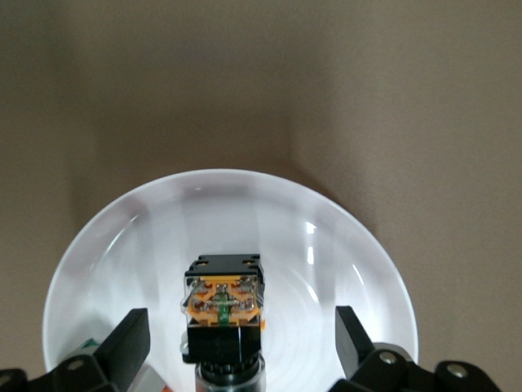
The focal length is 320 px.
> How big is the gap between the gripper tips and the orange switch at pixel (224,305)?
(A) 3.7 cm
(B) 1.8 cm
A
